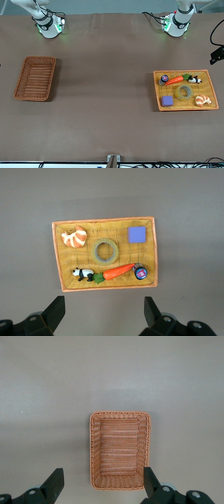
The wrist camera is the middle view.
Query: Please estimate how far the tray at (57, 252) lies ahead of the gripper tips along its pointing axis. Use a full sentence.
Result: In the pointing direction, the distance still to close between the jaws and the tray at (57, 252) is 37.7cm.
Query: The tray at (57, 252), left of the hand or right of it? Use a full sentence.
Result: Relative to my fingers, the tray at (57, 252) is on my left.
